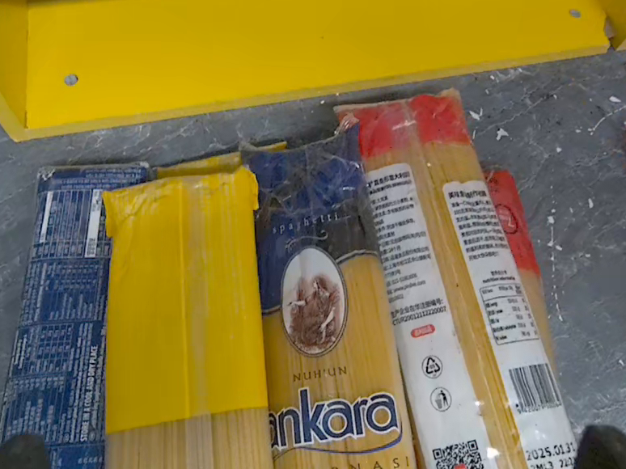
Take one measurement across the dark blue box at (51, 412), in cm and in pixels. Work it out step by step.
True size ≈ 5.2 cm
Edges: (2, 408), (104, 418)
Apparent size = √((104 − 2)² + (418 − 408)²) = 102 px
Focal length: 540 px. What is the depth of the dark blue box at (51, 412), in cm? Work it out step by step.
Distance from the camera = focal length × true size ÷ apparent size = 540 × 5.2 ÷ 102 = 27.5 cm
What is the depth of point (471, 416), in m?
0.279
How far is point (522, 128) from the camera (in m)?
0.434
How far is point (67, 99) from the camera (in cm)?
39.5
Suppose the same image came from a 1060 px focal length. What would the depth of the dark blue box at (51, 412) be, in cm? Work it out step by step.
Distance from the camera = focal length × true size ÷ apparent size = 1060 × 5.2 ÷ 102 = 54.0 cm
